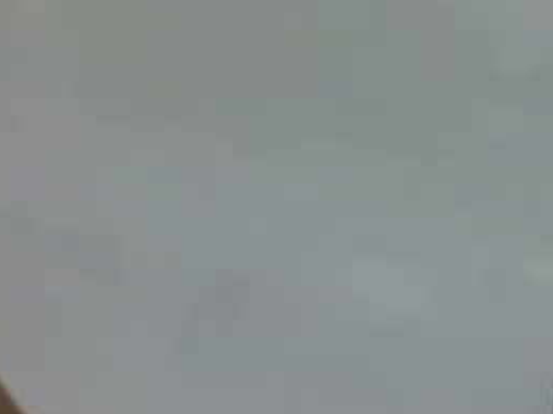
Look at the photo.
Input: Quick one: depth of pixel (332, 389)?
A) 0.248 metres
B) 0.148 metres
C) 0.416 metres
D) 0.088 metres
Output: C
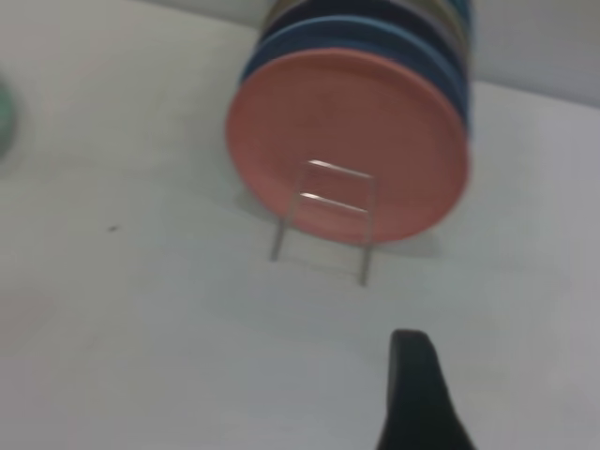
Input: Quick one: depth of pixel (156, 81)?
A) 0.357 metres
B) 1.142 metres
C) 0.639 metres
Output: C
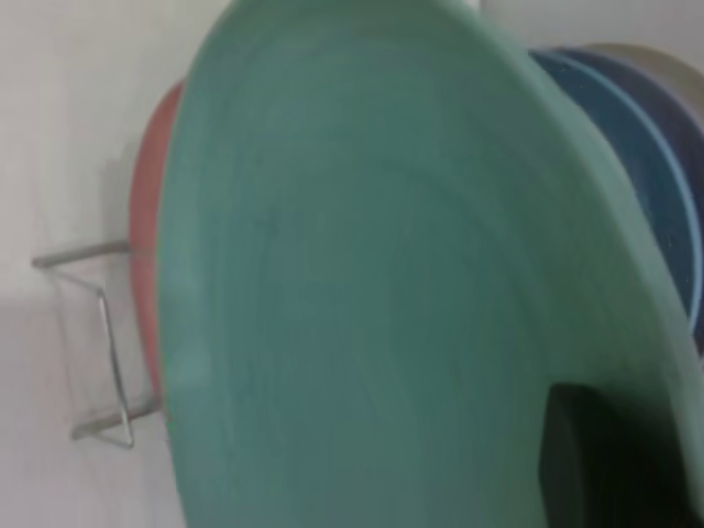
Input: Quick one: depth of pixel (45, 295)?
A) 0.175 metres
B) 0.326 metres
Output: B
